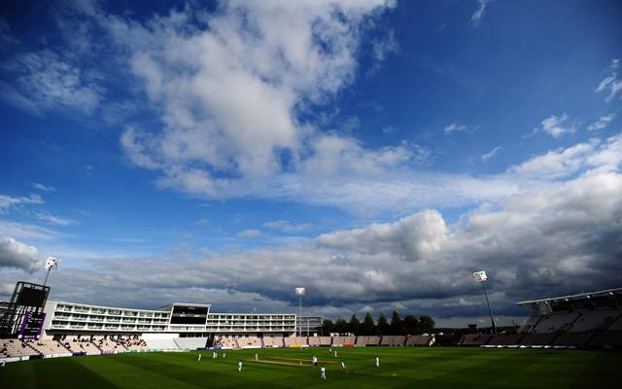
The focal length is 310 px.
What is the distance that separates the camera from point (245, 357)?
224 ft

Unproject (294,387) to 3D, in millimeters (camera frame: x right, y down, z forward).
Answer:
(-1582, 19036, 30328)

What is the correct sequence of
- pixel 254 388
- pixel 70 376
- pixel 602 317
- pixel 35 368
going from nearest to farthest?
1. pixel 254 388
2. pixel 70 376
3. pixel 35 368
4. pixel 602 317

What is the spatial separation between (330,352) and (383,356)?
16671 mm

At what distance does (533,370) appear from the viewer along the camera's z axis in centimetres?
3525

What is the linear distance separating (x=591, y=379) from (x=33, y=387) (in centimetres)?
5202

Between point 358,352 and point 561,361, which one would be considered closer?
point 561,361

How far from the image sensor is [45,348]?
76000 mm

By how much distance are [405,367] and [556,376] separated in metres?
18.3

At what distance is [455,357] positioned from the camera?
55.0 meters

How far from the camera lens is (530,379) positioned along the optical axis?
29.5 metres

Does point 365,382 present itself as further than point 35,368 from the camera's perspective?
No

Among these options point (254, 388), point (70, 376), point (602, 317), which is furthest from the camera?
point (602, 317)

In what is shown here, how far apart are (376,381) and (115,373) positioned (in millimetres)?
34905

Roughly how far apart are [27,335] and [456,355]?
96.1 m

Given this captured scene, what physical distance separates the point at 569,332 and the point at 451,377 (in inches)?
2276

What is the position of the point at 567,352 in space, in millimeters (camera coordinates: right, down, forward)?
(44523, 27457, 53438)

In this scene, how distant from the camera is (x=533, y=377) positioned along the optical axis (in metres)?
30.4

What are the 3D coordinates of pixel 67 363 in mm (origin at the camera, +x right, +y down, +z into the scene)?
(-44282, 30670, 55906)

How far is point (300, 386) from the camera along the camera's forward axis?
30.7 meters

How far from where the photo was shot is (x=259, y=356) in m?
70.7

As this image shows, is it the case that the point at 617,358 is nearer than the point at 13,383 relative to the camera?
No

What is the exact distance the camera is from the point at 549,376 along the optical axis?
3031cm
